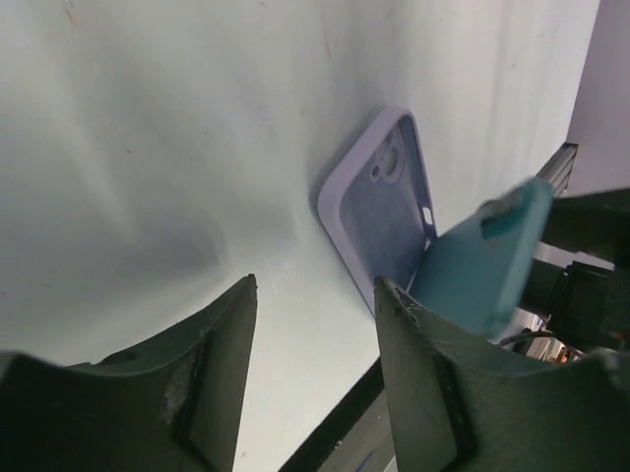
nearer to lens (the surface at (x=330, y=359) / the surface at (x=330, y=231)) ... The surface at (x=330, y=231).
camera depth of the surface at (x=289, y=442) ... 235 mm.
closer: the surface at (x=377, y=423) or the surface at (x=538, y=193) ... The surface at (x=538, y=193).
